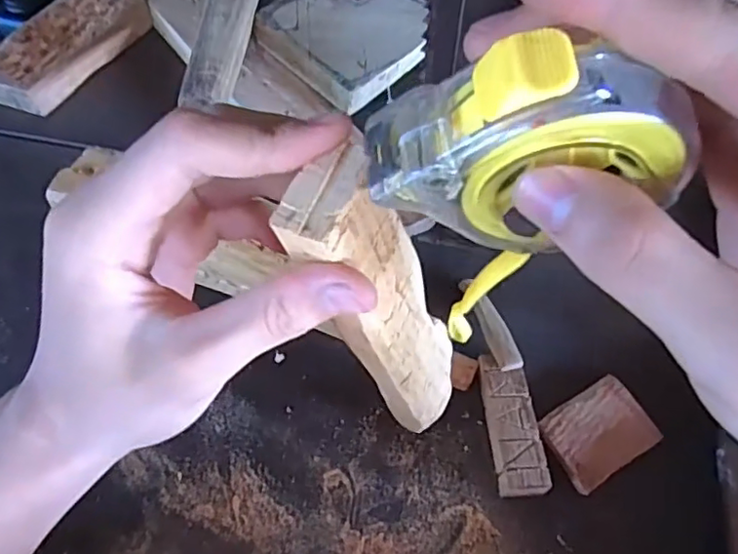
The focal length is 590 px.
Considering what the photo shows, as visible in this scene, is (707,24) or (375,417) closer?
(707,24)

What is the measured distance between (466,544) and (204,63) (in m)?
0.319

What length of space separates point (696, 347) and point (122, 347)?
15.1 centimetres

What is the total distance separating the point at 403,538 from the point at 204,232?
0.609ft

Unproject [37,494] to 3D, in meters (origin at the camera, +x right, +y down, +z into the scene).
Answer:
(-0.113, 0.074, 0.203)

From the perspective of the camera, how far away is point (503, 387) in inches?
13.04

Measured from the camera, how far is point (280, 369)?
34.4 cm

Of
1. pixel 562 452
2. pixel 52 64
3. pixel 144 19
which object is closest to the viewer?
pixel 562 452

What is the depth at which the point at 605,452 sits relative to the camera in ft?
1.056

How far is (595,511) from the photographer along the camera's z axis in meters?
0.311

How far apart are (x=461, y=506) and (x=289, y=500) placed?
0.295ft

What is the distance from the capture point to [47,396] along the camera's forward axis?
19.5 centimetres

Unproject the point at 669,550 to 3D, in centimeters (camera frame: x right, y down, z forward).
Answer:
(15.4, 14.0, 30.4)

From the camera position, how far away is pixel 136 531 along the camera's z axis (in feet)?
0.963

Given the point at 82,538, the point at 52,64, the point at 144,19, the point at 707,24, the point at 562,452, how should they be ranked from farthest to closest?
1. the point at 144,19
2. the point at 52,64
3. the point at 562,452
4. the point at 82,538
5. the point at 707,24

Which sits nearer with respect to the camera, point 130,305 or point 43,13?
point 130,305

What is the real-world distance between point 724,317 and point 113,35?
47.8cm

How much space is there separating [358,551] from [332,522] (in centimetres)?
1.9

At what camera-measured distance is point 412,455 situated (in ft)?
1.060

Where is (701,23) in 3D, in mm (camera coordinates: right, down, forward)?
(65, -49, 116)

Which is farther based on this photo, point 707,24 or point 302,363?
point 302,363

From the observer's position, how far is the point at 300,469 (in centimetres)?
31.5

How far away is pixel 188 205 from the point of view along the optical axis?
0.203 meters
